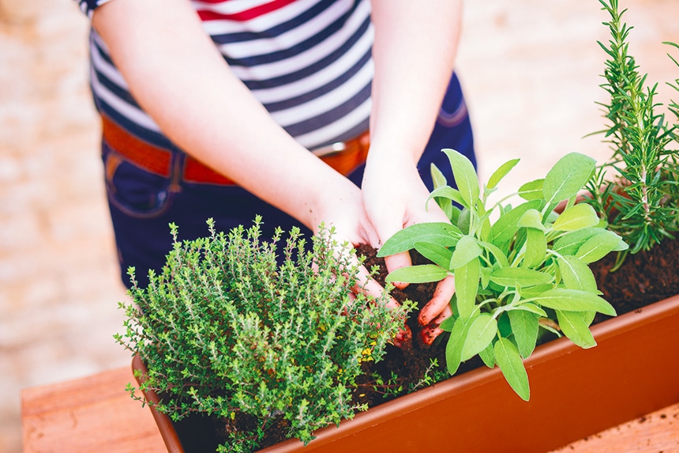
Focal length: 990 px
Question: Seen from the camera, which is farther off, the spot at <272, 153> or the belt loop @ <177, 170>? Reply in plain English.
Answer: The belt loop @ <177, 170>, I'd say.

Question: Estimate how far from the lens the blue jeans is. Reply in plain English.
Answer: The blue jeans sits about 105.2 cm away.

Question: what is distance of the brown leather belt to the camera
Reply in plain English.
Answer: The brown leather belt sits about 102.3 cm away.

Question: Give the depth of the green foliage @ <258, 332> relative to the camera. Reply in plain English.
Answer: Approximately 68.2 cm.

Question: am i right that the spot at <212, 102> is further from camera than the spot at <365, 384>
Answer: Yes

Question: How far into the scene is the spot at <122, 134>, counting from the camera? Reply in plain English.
Answer: Somewhere near 104.5 cm.

Question: how far between the brown leather belt @ <204, 172> and the green foliage @ <258, 332>
Reply in plain English.
Answer: 37.5 cm or so.

Question: What is the Euclidean distance between the belt loop @ <177, 170> and the blue jeans @ <228, 204>? Reply in plain English.
Answer: Approximately 6.7 cm.

